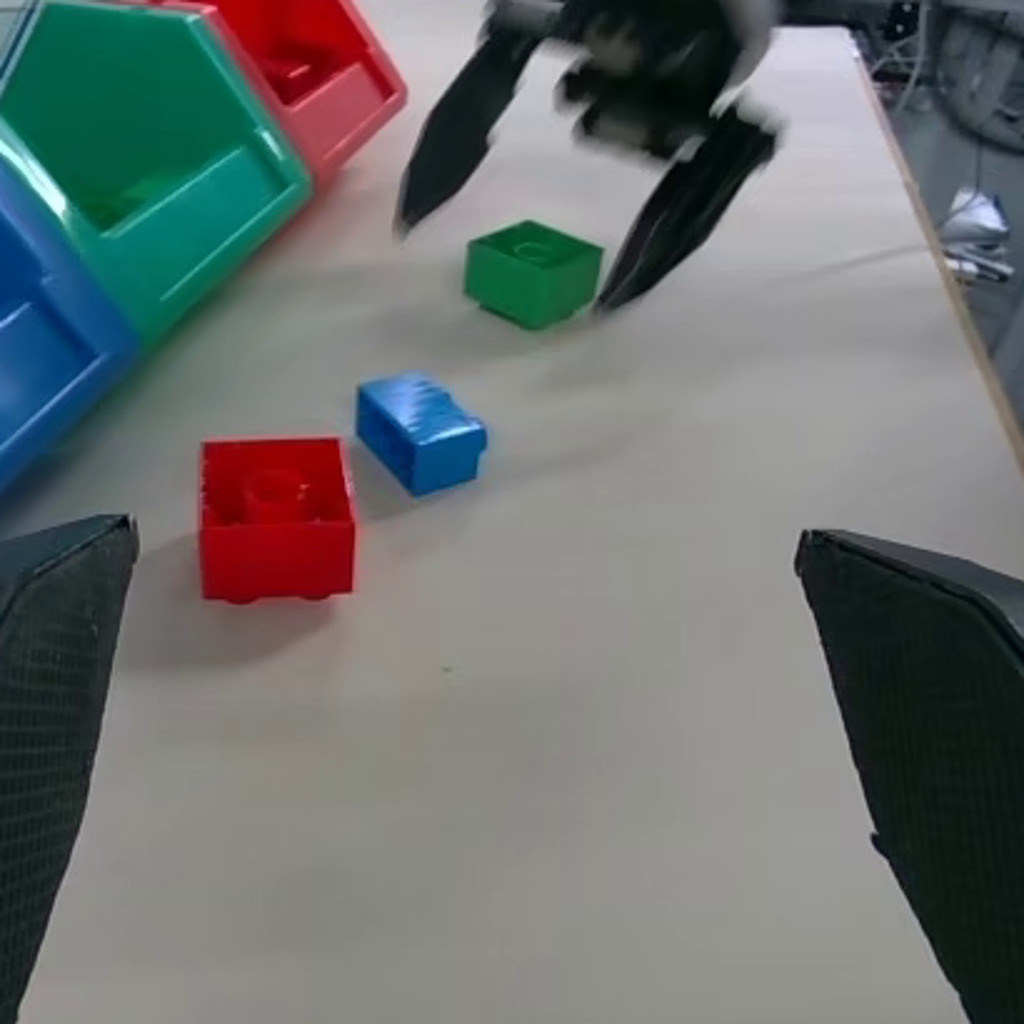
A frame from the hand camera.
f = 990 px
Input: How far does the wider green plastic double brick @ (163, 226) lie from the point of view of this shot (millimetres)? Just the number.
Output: 253
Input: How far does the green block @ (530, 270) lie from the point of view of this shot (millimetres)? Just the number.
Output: 303
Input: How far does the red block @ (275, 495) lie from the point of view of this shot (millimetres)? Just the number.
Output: 204
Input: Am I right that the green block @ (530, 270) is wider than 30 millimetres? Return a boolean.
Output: True
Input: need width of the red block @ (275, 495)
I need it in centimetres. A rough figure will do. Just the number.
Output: 3
